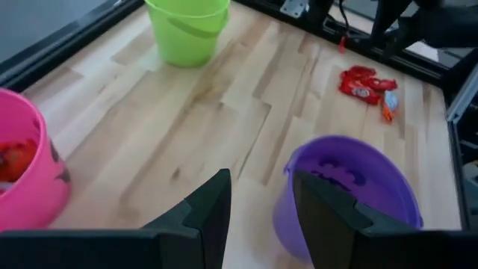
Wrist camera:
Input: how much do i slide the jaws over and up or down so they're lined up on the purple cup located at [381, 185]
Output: You'd go 16.3 centimetres to the right and 10.4 centimetres down.
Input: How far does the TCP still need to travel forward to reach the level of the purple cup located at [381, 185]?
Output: Around 16.4 centimetres forward.
